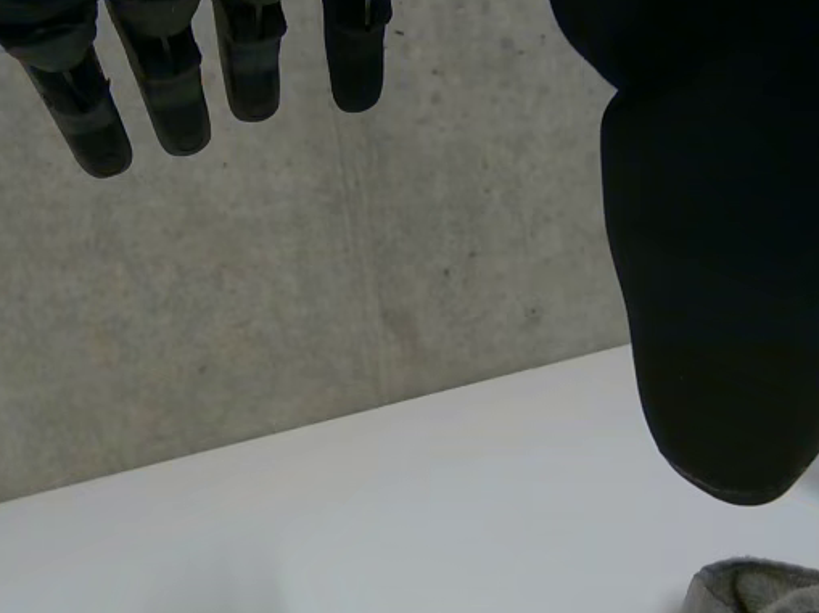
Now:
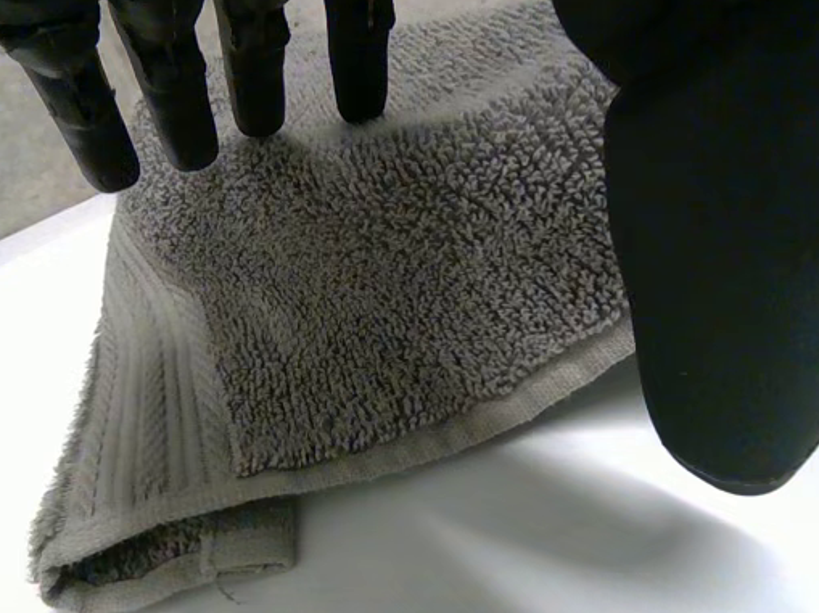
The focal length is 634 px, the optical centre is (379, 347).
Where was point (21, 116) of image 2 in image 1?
[292, 353]
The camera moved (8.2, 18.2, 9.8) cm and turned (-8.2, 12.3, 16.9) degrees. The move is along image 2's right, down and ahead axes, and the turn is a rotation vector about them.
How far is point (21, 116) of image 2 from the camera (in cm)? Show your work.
Match in image 1: (292, 353)
Lens distortion: small
Corrected for the turn = (292, 353) rotated by (8.2, -12.3, -16.9) degrees = (140, 308)
Parallax in y = 308 - 116 = 192 px
Pixels from centre = 308 - 347 = -39 px
Depth = (focal length * move down - pixels from centre * move ahead) / parallax = (634 * 18.2 - (-39) * 9.8) / 192 = (11538.8 - (-382.2)) / 192 = 11921 / 192 = 62.1 cm
